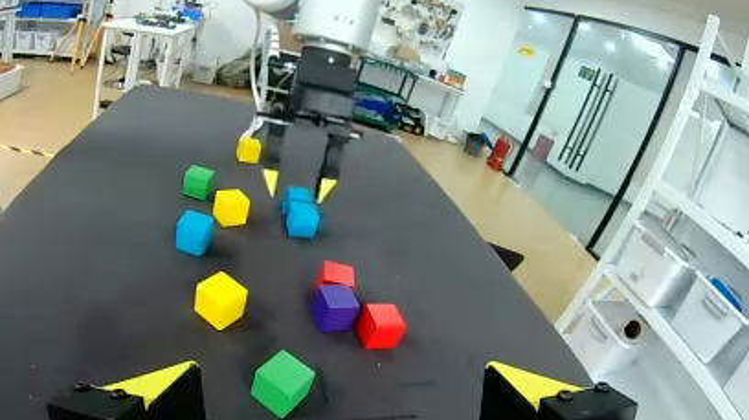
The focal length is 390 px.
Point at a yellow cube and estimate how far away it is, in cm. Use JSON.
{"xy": [221, 299], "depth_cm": 28.3}
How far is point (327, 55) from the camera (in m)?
0.413
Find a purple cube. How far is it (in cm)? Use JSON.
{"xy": [335, 301], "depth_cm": 33.0}
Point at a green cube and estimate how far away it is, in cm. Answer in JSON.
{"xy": [281, 384], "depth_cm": 23.7}
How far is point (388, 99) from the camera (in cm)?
449.0
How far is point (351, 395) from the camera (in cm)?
28.5
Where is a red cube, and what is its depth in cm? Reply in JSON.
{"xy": [379, 320], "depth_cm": 32.8}
